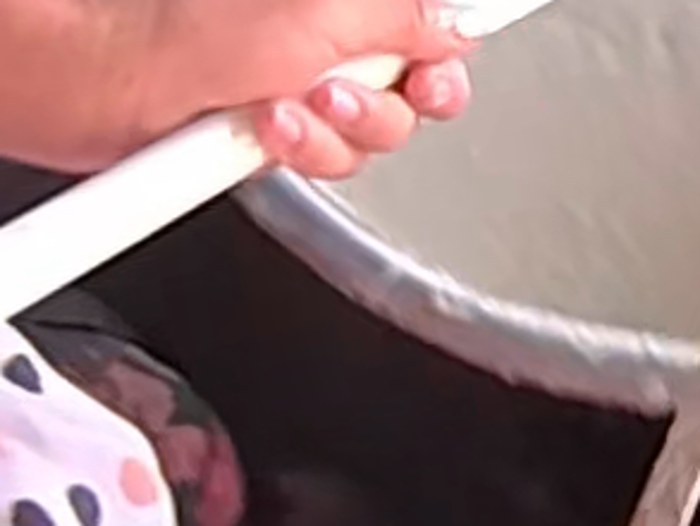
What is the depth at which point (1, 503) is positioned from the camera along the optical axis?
478 mm

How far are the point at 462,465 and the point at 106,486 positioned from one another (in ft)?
2.617

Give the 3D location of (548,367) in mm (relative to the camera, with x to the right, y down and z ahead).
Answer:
(84, 44, 646)

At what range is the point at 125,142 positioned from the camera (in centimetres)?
42.6

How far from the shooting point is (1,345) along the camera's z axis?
1.778ft

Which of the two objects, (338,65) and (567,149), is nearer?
(338,65)

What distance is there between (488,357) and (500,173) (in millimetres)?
107

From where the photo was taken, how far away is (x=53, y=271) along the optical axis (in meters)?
0.405

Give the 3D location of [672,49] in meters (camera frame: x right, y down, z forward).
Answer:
(0.154, -0.102, 0.720)

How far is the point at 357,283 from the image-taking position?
651 millimetres

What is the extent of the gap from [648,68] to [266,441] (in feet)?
2.199

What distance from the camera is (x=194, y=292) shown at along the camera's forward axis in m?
1.302

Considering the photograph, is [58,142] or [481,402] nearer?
[58,142]

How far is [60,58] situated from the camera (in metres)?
0.410

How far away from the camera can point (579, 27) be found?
71.8cm

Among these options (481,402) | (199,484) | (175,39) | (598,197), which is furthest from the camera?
(481,402)

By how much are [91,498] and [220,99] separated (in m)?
0.158

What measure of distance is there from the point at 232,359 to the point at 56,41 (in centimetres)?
91.9

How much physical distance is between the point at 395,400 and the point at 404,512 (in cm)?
9.3

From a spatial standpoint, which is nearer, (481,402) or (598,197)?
(598,197)

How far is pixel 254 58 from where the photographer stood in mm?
414

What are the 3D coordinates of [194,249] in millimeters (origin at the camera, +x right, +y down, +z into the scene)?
(-128, -12, 1285)

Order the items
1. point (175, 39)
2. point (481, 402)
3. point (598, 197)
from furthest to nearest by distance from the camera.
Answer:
1. point (481, 402)
2. point (598, 197)
3. point (175, 39)
